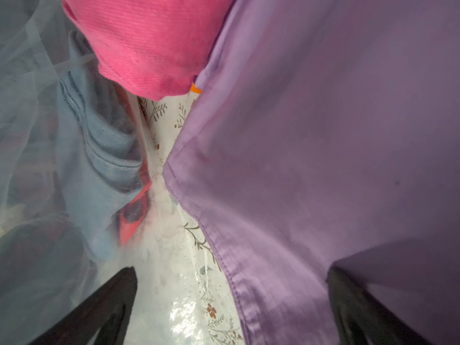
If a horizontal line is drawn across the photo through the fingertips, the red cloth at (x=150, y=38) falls above it.
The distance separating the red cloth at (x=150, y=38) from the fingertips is 11.9 centimeters.
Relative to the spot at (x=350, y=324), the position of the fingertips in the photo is higher.
